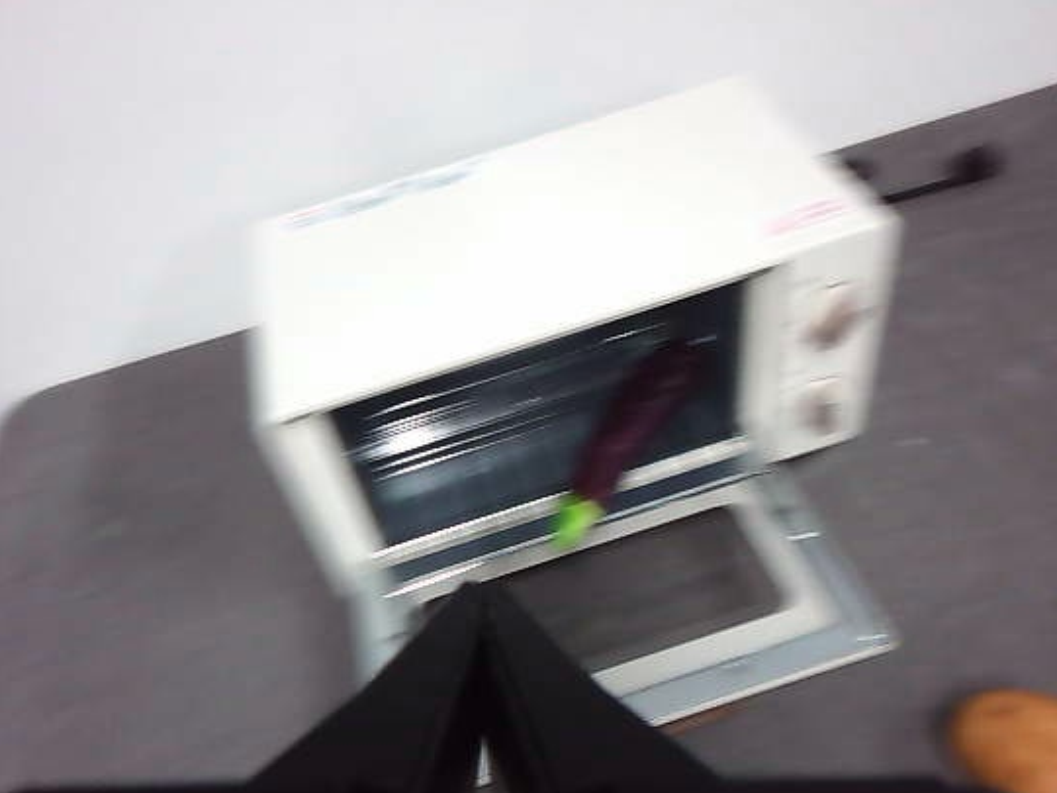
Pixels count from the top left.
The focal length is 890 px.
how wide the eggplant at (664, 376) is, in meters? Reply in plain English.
The eggplant at (664, 376) is roughly 0.033 meters across.
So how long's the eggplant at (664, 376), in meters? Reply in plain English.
The estimated length of the eggplant at (664, 376) is 0.148 meters.
